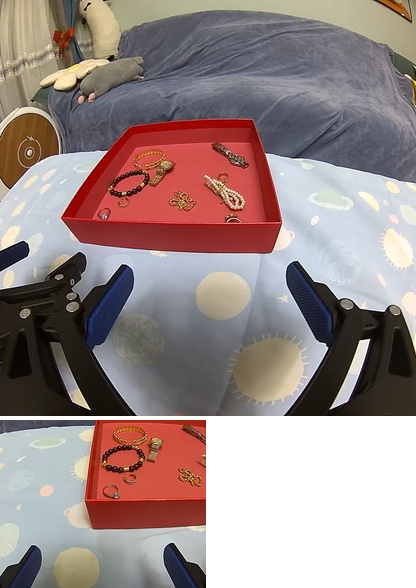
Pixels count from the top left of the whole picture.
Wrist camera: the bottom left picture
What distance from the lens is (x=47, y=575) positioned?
0.511 feet

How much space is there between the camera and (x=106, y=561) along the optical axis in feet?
0.530

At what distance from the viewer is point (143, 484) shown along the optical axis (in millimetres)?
217

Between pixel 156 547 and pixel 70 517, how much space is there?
0.329ft

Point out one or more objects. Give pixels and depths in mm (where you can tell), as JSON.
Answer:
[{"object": "gold watch", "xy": [155, 449], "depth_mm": 247}, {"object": "dark bead bracelet", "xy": [122, 459]}, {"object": "gold bangle", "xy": [130, 435]}, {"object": "red box", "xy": [182, 513], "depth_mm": 154}, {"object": "stone ring", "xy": [111, 492]}, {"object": "silver watch band", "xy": [201, 437]}]

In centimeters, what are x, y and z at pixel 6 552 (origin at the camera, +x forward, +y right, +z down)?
(17.3, -11.2, 5.7)

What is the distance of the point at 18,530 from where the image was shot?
190mm

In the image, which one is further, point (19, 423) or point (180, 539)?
point (19, 423)

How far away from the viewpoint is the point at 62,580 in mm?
152

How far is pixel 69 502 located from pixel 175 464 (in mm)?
163

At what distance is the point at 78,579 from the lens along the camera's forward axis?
0.500ft

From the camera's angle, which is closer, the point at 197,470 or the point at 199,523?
the point at 199,523

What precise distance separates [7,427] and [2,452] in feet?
2.309

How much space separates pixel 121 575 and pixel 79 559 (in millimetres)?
44

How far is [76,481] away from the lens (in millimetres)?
230

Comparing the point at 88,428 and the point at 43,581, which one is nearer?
the point at 43,581

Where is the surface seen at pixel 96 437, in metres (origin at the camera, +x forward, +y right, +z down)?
(0.225, -0.009, -0.092)

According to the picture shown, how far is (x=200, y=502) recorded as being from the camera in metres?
0.140
